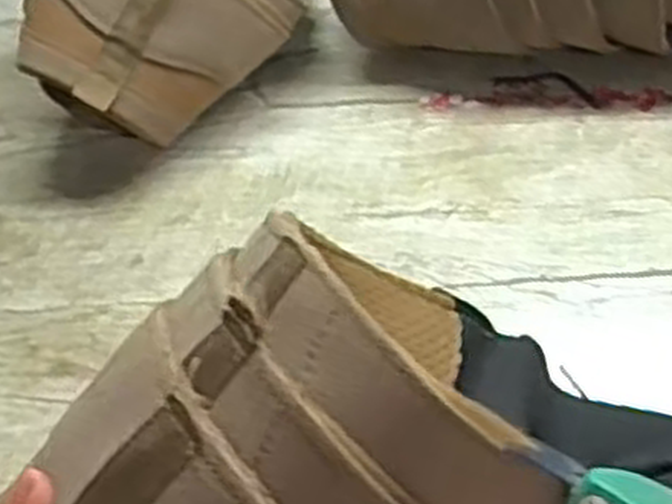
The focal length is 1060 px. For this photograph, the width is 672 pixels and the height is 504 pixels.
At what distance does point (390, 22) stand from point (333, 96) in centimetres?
6.7

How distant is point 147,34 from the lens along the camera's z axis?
0.68 metres

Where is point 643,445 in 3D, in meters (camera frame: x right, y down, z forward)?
(0.133, 0.083, 0.440)

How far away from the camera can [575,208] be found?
2.153 feet

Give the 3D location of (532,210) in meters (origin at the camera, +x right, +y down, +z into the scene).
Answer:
(0.125, -0.027, 0.661)

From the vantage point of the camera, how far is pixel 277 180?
71.2cm

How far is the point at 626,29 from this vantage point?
68.5cm

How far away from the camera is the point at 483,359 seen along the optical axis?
0.45 meters

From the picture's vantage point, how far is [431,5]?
2.337 feet

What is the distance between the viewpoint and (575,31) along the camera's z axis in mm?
693

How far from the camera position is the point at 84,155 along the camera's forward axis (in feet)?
2.45

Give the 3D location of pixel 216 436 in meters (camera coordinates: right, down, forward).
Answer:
(-0.031, 0.051, 0.302)

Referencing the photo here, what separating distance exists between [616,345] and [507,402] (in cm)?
16.6

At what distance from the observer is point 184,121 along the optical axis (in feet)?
2.35

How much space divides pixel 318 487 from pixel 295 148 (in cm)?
45.5
